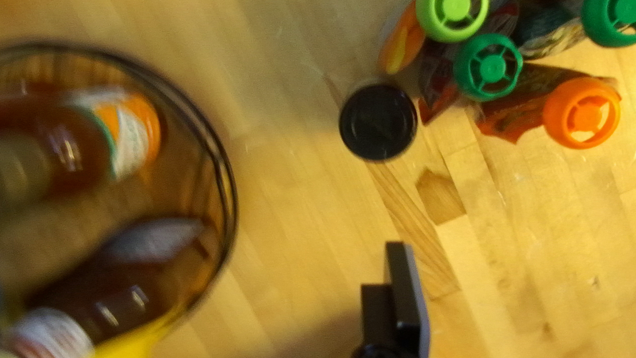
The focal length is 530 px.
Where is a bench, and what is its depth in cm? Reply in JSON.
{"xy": [293, 203], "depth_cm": 42.4}
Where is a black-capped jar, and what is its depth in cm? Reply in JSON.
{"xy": [378, 122], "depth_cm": 29.3}
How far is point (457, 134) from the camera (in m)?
0.402
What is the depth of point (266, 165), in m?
0.414
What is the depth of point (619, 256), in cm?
42.9
